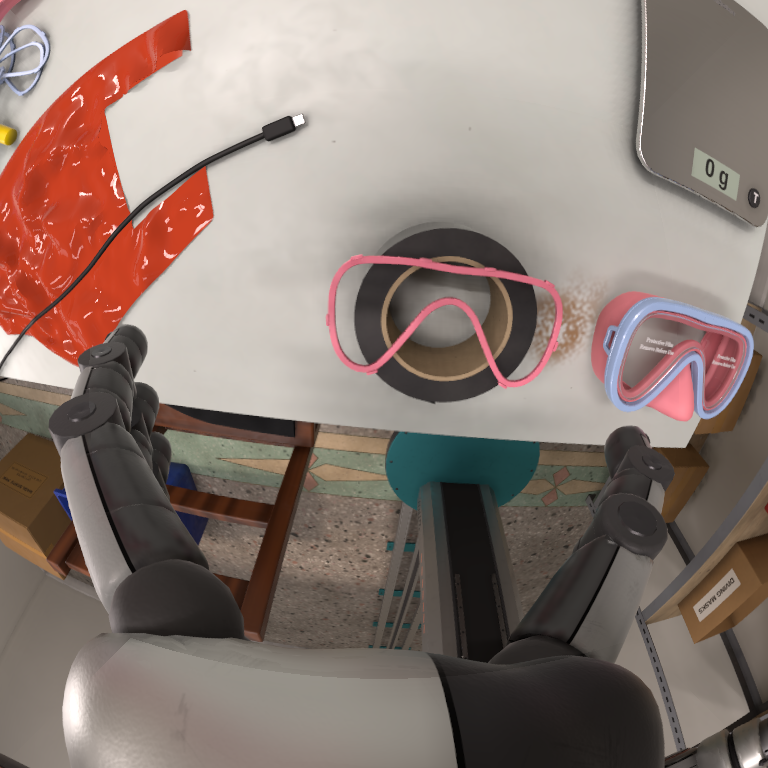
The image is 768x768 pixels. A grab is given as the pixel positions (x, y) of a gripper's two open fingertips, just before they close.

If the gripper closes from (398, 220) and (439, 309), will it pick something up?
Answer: Yes

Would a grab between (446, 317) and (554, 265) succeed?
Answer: Yes

